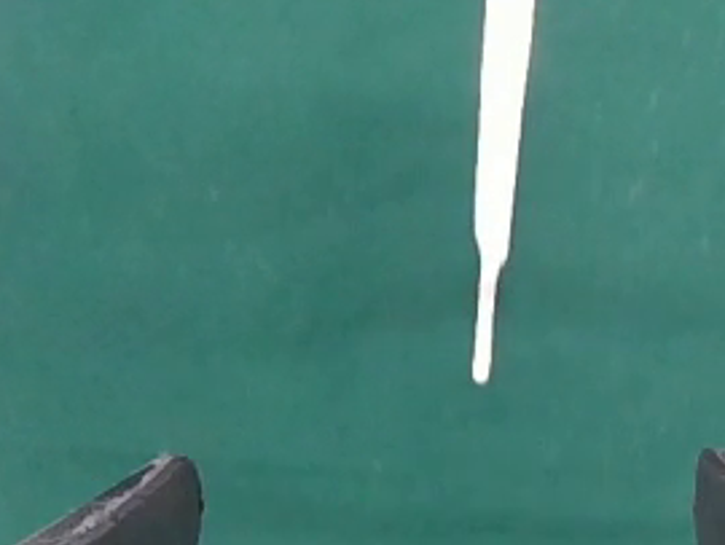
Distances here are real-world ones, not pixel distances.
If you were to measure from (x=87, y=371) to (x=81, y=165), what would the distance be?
0.050 metres

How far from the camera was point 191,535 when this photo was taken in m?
0.147

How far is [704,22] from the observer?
0.746ft

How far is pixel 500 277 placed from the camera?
243 mm

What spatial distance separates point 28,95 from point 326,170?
7.2 centimetres

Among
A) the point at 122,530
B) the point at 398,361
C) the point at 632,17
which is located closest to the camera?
the point at 122,530

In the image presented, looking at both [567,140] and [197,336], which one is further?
[197,336]

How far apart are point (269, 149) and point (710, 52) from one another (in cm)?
10.3

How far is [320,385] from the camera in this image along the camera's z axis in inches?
10.04

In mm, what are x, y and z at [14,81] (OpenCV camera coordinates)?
(-80, -44, 258)

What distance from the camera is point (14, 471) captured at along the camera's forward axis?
0.273 meters

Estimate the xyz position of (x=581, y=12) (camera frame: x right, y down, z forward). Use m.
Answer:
(0.049, -0.058, 0.232)

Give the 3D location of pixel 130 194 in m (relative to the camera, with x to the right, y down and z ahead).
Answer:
(-0.054, -0.018, 0.257)

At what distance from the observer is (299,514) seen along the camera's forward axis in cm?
26.0

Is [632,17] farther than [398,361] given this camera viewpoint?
No

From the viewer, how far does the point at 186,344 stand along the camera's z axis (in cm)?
26.0

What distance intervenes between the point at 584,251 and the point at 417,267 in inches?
1.54

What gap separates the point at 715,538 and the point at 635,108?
126 millimetres

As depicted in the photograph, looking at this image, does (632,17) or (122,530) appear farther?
(632,17)

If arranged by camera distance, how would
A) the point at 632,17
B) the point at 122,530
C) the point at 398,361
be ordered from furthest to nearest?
the point at 398,361 > the point at 632,17 > the point at 122,530

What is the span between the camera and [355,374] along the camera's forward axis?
0.253 m

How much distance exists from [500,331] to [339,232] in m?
0.044

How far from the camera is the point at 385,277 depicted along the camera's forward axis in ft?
0.815
